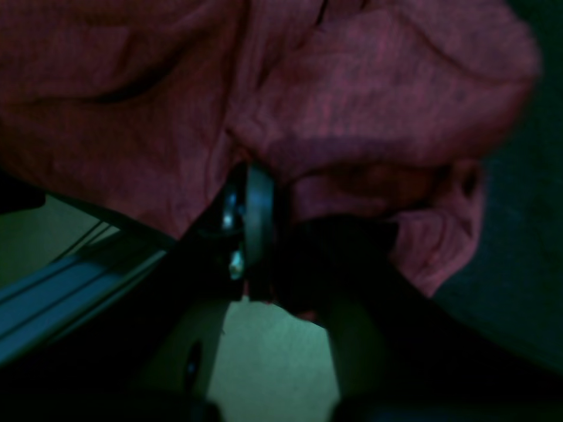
<question>Give me the depth of pixel (71, 286). In millimetres, please.</question>
<answer>287mm</answer>
<question>What's the camera depth reading for pixel (500, 190) in millimetres?</question>
<answer>168mm</answer>
<question>camera to pixel (109, 254) longer than camera to pixel (559, 179)? Write 1 for yes and 0 for no.</question>
<answer>1</answer>
<question>Say which is nearer to the lens: pixel (67, 304) or pixel (547, 139).</question>
<answer>pixel (547, 139)</answer>
<question>What's the z-distance of pixel (545, 173) from the camera in millimetres?</question>
<answer>162mm</answer>
<question>How far does pixel (500, 190) sit from pixel (109, 254) in millimetres?</question>
<answer>340mm</answer>
<question>how far between pixel (71, 286) and pixel (559, 179)
In millimetres, please.</question>
<answer>363mm</answer>
